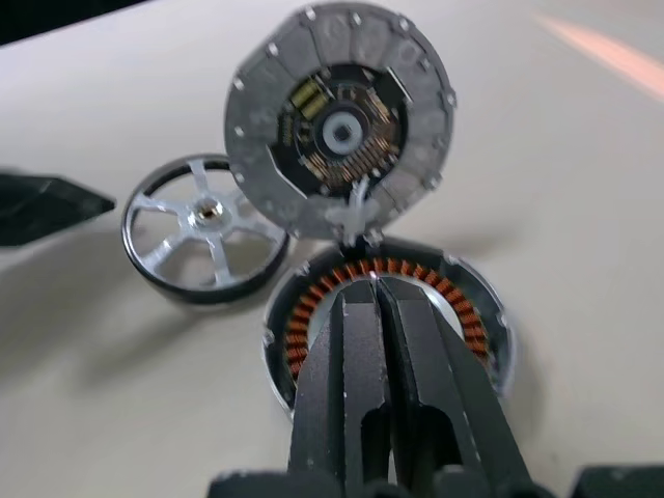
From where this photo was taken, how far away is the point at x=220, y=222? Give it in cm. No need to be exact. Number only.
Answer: 21
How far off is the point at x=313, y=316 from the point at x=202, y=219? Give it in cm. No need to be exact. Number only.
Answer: 8
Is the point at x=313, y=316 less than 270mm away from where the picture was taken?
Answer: Yes.
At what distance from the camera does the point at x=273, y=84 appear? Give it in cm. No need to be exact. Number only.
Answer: 15
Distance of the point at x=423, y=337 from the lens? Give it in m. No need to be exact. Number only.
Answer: 0.07
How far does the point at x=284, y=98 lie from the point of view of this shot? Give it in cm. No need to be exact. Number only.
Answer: 15
